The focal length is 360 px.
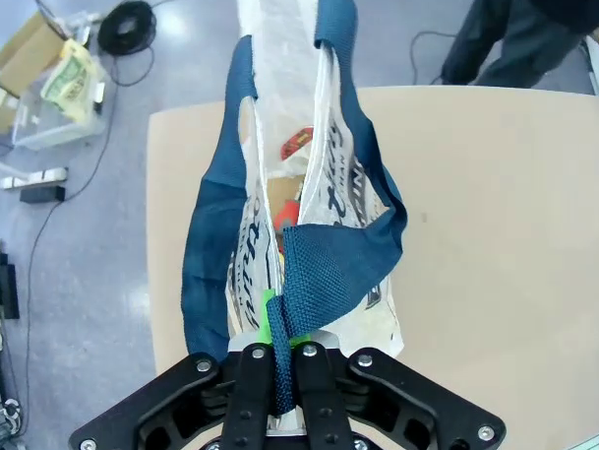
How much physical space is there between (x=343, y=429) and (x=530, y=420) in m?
0.511

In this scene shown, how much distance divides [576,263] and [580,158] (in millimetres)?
167

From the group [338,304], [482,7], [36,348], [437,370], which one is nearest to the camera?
[338,304]

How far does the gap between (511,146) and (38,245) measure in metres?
1.901

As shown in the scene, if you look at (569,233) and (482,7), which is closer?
(569,233)

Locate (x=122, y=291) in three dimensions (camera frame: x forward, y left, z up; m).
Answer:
(1.374, 0.753, -0.284)

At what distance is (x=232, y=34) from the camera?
1516mm

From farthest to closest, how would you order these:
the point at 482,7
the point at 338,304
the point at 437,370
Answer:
1. the point at 482,7
2. the point at 437,370
3. the point at 338,304

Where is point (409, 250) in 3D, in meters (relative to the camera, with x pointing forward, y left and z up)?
(0.438, -0.140, -0.032)

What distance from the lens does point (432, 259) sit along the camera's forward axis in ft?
1.423

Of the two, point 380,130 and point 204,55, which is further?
point 204,55

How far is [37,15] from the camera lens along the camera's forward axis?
1217 millimetres

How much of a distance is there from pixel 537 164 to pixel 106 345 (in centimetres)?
161.8

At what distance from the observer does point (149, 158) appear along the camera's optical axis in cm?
48.4

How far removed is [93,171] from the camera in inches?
57.85

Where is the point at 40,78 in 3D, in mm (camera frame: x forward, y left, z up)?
(1398, 1345, 769)

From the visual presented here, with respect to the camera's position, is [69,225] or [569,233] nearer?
[569,233]

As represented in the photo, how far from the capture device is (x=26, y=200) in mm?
1454

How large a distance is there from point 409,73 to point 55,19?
196.4 centimetres

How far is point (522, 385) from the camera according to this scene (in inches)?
15.60

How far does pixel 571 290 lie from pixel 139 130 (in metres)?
1.650

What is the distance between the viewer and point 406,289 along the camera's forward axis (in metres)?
0.431

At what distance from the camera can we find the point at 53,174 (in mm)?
1443
